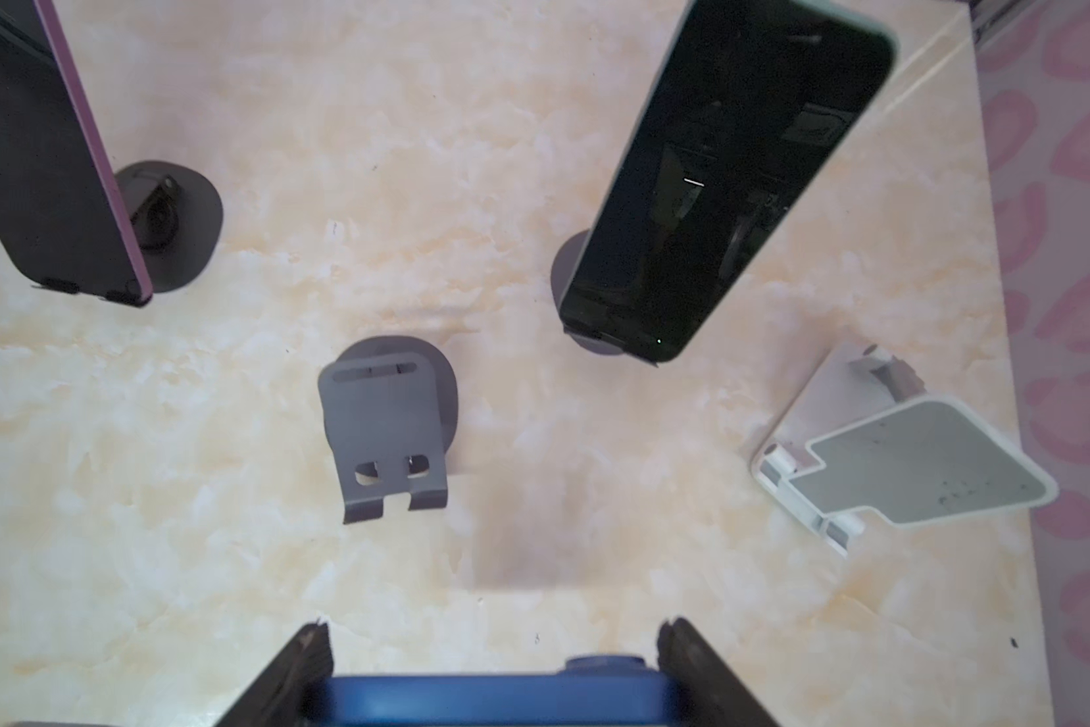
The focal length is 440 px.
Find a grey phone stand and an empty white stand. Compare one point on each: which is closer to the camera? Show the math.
Grey phone stand: at (385, 438), depth ≈ 23.7 cm
Empty white stand: at (908, 464), depth ≈ 21.5 cm
Compare the depths: 21.5 < 23.7
Closer to the camera: empty white stand
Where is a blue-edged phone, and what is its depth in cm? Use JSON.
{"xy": [490, 701], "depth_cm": 7.2}
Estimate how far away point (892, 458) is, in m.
0.218
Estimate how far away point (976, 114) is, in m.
0.326
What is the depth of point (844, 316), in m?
0.298
